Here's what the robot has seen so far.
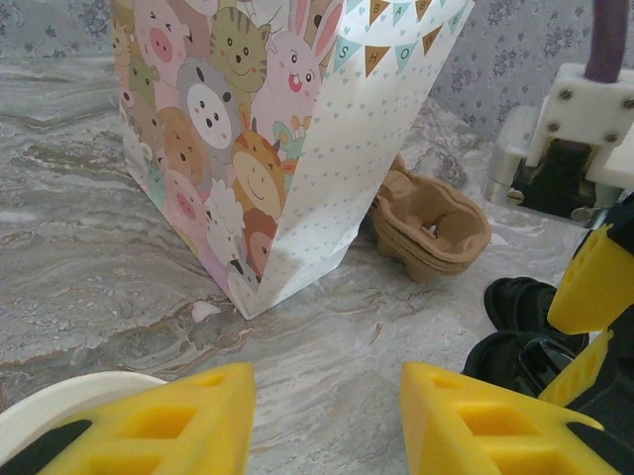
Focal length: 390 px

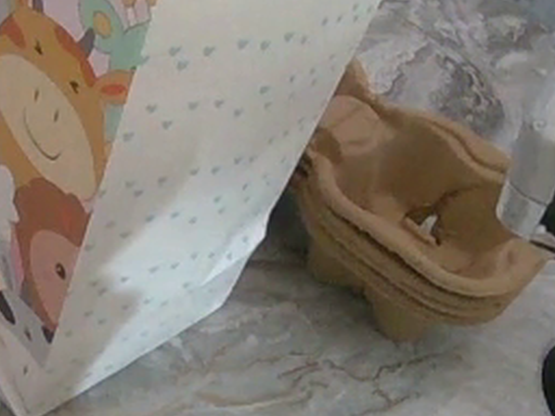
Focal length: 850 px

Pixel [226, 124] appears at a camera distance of 26 cm.
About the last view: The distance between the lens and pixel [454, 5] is 68 cm.
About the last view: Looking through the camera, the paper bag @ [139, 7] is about 20 cm away.
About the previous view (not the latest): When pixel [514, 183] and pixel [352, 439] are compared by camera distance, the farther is pixel [352, 439].
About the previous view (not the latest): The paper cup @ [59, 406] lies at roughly 14 cm from the camera.
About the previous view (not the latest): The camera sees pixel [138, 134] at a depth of 34 cm.
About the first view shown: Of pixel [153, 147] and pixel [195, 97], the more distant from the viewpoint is pixel [153, 147].
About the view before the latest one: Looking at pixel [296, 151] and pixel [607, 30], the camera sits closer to pixel [607, 30].
